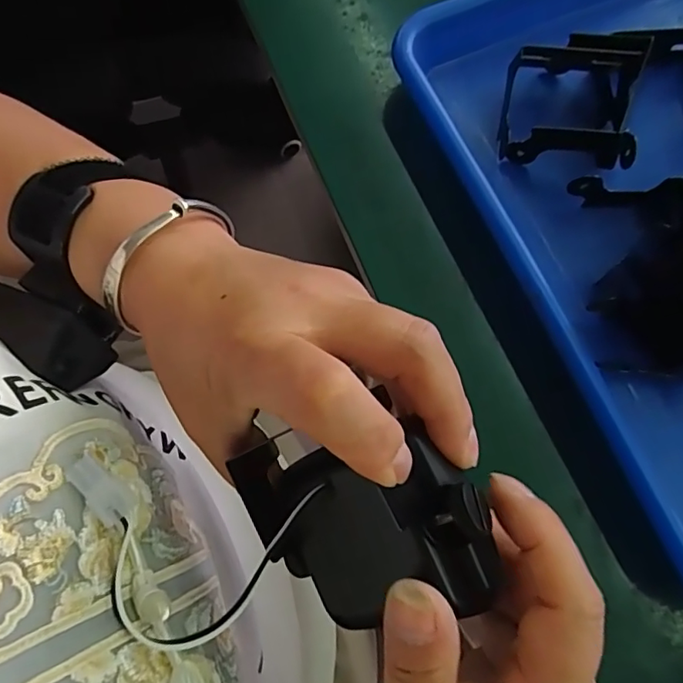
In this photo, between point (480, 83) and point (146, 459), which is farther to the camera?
point (480, 83)

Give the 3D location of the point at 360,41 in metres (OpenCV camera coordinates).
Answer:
(0.011, -0.177, 0.316)

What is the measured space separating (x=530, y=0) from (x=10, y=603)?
0.36 metres

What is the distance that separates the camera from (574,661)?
14.4cm

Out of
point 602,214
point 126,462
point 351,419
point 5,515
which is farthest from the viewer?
point 602,214

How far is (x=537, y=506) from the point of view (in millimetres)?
159

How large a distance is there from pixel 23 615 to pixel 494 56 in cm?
34.0

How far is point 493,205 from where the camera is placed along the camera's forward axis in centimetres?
25.3

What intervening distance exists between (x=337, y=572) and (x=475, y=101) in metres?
0.26

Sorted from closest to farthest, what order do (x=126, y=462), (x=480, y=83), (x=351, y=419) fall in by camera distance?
(x=351, y=419)
(x=126, y=462)
(x=480, y=83)

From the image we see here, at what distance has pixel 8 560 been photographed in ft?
0.53

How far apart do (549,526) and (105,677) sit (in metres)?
0.14

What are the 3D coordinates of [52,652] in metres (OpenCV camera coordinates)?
(-0.087, 0.093, 0.161)

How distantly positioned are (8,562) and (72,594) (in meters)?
0.02

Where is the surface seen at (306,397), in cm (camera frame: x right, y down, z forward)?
(-0.9, 1.4, 13.4)

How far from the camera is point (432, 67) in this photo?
0.992 ft

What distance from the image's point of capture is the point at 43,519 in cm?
17.2

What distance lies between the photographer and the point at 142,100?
0.63m

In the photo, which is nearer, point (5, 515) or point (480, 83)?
point (5, 515)

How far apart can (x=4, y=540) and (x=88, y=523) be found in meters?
0.03

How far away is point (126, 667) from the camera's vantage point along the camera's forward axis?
0.17 metres

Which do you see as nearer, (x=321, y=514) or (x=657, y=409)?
(x=321, y=514)

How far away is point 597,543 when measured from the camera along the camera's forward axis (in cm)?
24.1
